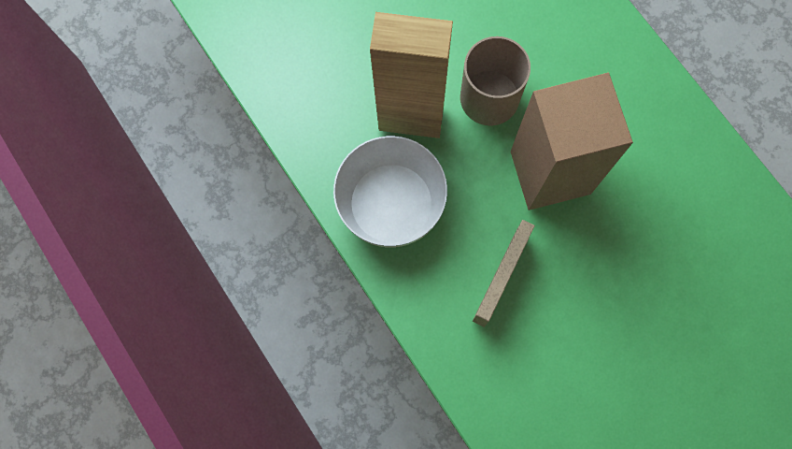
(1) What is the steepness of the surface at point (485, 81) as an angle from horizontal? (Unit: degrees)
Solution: 0°
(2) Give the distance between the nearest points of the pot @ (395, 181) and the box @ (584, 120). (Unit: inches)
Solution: 4.0 inches
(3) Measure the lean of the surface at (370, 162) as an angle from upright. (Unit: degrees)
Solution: 21°
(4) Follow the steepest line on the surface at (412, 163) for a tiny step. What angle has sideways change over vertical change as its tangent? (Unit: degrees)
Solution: 22°
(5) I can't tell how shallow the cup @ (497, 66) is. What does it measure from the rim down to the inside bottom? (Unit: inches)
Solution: 3.8 inches
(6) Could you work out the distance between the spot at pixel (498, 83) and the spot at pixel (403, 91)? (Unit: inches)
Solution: 8.1 inches
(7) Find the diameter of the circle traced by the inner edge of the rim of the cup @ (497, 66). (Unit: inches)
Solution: 3.0 inches
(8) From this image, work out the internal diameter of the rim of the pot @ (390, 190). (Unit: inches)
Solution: 5.4 inches
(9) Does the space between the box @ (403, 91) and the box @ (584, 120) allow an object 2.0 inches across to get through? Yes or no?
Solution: yes
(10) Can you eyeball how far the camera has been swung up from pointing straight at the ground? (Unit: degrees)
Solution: 13°
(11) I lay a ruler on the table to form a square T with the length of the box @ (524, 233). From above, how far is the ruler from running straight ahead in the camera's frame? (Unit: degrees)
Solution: 63°
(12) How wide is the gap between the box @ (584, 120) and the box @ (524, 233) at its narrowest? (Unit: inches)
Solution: 1.3 inches
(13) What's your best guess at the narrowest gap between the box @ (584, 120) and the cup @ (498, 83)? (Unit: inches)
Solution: 1.6 inches
